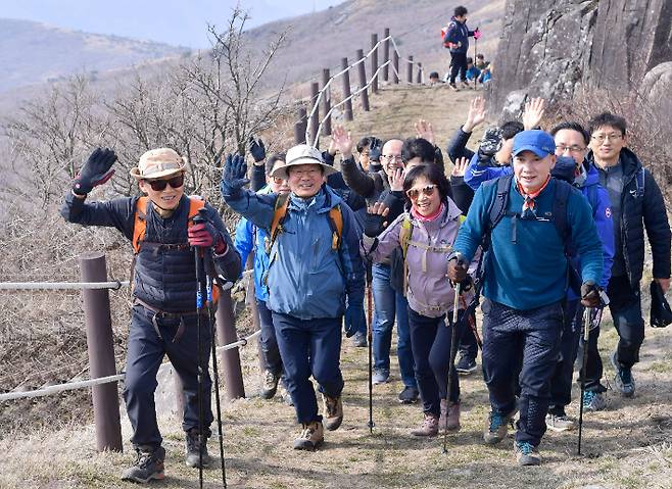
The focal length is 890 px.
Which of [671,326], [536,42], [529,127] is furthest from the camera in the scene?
[536,42]

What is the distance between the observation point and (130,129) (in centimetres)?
1706

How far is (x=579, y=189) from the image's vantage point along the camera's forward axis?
17.7ft

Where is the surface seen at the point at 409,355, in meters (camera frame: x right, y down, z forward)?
(0.53, 0.81, 6.49)

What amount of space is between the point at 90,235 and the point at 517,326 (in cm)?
952

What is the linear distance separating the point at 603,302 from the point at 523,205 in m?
0.70

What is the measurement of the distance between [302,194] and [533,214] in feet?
4.39

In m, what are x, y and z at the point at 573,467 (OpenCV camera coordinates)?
(1.36, 1.27, 5.08)

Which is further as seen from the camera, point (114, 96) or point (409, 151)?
point (114, 96)

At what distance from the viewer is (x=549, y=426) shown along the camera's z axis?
582cm

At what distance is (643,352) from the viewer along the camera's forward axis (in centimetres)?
760

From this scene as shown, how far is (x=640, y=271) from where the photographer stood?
5.95 metres

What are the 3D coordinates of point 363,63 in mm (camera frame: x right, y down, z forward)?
(621, -4149, 20422)

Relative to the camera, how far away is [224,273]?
484 centimetres

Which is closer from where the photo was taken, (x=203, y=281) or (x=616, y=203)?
(x=203, y=281)

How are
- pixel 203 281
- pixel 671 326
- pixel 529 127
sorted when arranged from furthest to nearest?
pixel 671 326
pixel 529 127
pixel 203 281

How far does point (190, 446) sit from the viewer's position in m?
5.25

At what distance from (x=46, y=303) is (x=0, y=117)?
21640 mm

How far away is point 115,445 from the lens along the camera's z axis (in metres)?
5.43

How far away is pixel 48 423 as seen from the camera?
9.96 metres

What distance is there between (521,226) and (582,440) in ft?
5.32

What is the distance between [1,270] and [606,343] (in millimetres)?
9262
